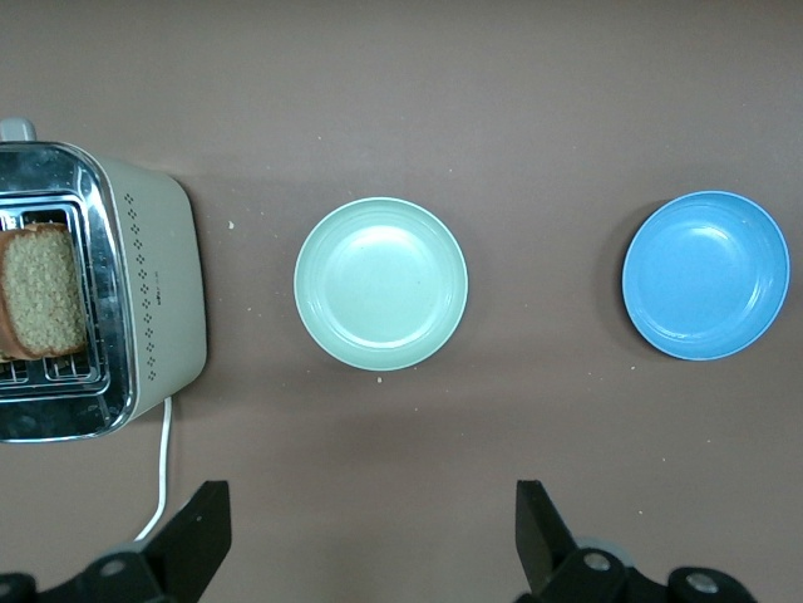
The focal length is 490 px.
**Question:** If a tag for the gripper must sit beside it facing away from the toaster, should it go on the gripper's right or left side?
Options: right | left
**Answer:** right

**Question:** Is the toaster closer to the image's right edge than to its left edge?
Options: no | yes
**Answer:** no

